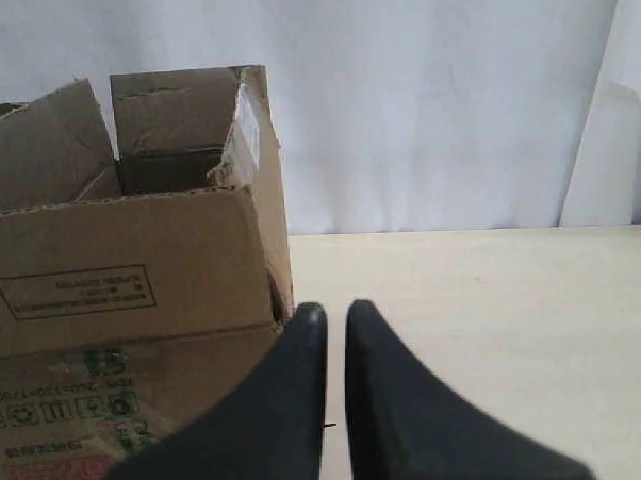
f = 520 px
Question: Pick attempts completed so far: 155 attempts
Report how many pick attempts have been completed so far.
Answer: So far, 155 pick attempts have been completed.

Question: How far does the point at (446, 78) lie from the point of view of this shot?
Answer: 62.6 cm

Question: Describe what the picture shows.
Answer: An open cardboard box stands on the left of a pale tabletop in front of a whitish backdrop, with dark, blurry gripper fingers at the bottom of the view.

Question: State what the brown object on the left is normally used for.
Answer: It is normally used for packing, storing or shipping things.

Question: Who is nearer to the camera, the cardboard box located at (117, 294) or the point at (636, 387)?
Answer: The cardboard box located at (117, 294)

